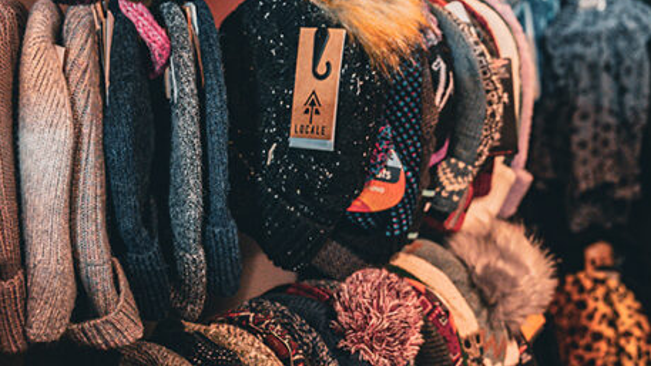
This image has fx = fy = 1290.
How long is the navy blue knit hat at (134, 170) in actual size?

~0.208 metres.

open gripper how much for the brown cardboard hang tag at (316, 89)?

~0.033 metres.

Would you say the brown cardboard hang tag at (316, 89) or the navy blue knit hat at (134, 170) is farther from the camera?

The brown cardboard hang tag.

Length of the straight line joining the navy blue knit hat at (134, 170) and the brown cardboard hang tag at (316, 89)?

~0.186 metres.

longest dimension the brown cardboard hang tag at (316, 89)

~0.089 metres.

